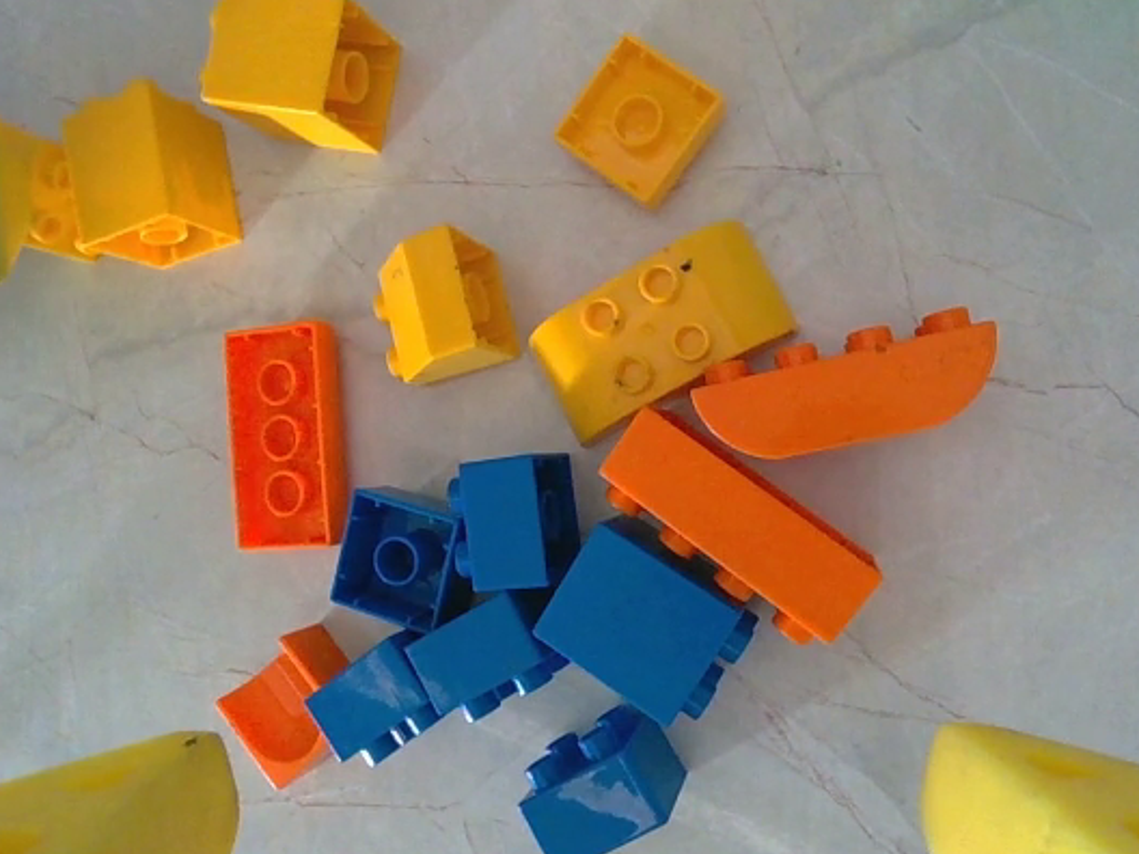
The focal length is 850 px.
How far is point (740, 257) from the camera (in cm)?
20.5
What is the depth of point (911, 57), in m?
0.204
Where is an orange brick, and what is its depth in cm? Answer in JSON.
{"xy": [281, 369], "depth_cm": 24.5}
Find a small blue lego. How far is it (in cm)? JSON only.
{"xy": [607, 786], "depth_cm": 19.6}
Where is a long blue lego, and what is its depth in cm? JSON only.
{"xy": [637, 613], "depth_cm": 19.3}
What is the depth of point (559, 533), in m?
0.219
